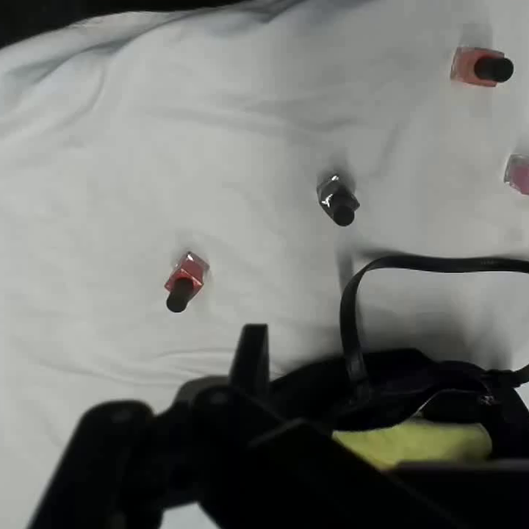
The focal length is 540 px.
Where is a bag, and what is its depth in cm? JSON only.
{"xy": [360, 391], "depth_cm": 45.6}
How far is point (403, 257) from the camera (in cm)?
53.0
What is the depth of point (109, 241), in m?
0.514
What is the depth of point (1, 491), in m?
0.620
